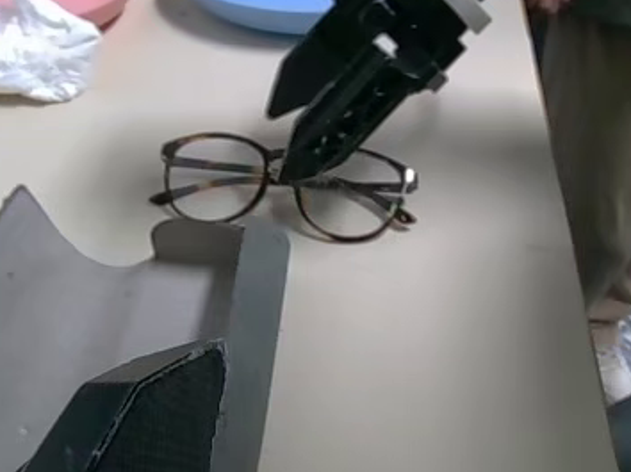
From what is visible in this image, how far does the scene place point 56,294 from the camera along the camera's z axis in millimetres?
303

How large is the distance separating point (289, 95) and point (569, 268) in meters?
0.16

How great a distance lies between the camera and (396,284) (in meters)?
0.31

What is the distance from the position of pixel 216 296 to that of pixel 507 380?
0.12m

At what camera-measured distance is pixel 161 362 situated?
0.288 feet

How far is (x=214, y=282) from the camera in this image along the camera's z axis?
1.002 feet

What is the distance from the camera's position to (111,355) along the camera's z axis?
0.28 meters

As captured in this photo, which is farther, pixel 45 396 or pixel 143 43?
pixel 143 43

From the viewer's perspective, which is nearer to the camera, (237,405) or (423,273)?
(237,405)

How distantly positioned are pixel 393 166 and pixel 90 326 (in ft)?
0.56

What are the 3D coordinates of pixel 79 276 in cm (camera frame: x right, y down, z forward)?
(-10.0, 1.8, 31.3)

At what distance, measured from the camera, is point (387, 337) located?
28.2 centimetres

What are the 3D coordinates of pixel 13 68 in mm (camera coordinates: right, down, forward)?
(-166, -92, 422)

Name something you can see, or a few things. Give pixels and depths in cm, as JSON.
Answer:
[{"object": "person", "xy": [601, 141], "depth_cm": 79.9}]

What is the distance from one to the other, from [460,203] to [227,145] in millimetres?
130

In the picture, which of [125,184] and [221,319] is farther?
[125,184]

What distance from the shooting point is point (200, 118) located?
41.4 cm

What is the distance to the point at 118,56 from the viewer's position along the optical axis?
476mm
